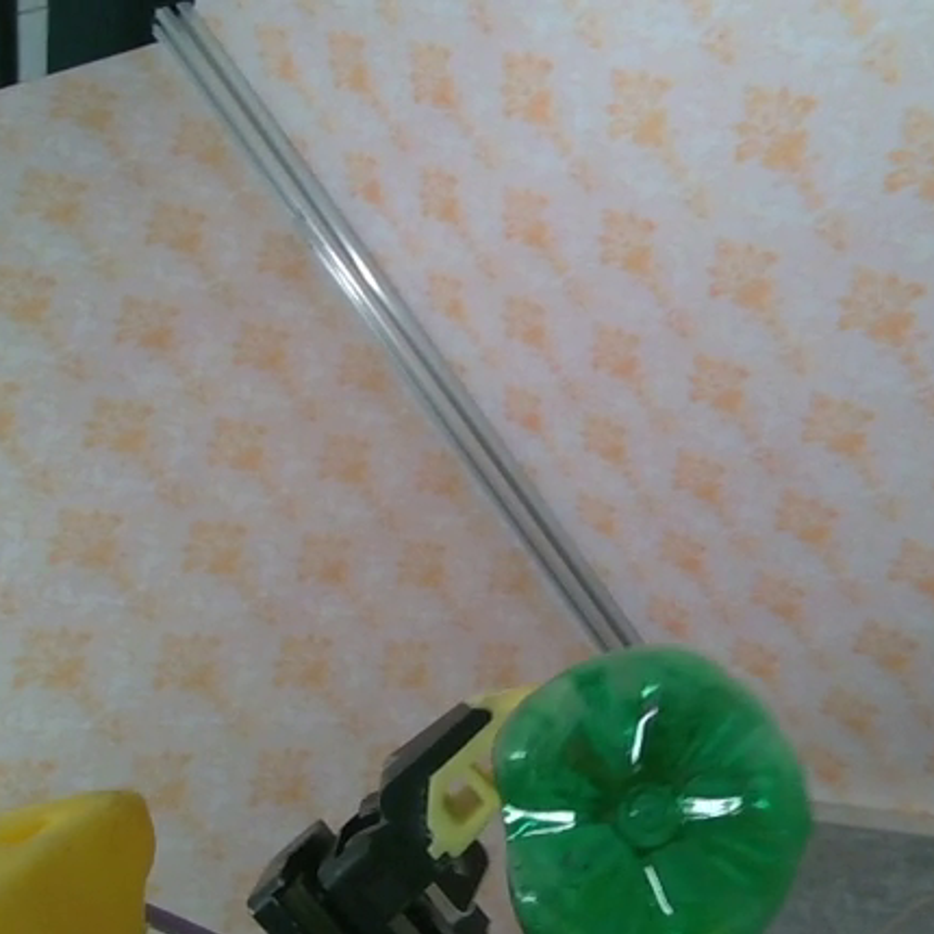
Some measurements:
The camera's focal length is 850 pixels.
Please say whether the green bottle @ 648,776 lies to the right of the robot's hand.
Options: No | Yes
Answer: Yes
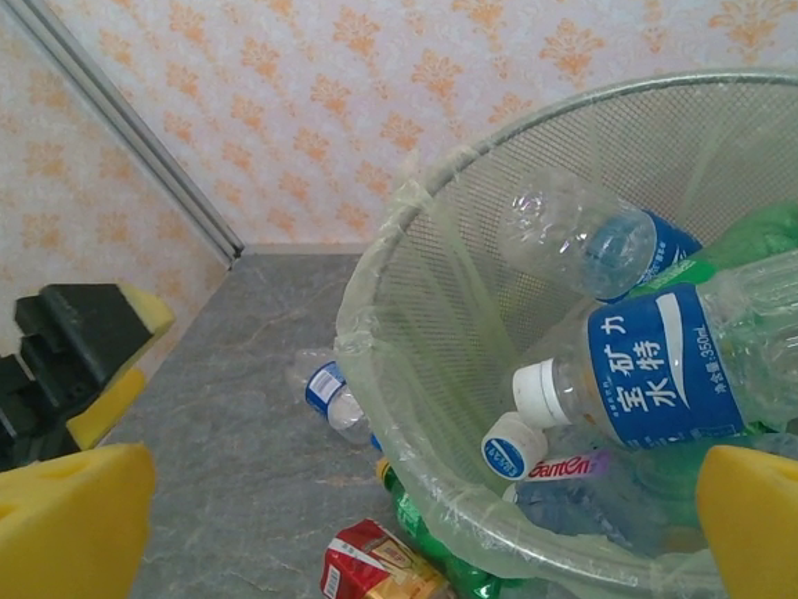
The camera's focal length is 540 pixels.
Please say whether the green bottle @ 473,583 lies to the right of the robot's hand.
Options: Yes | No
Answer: Yes
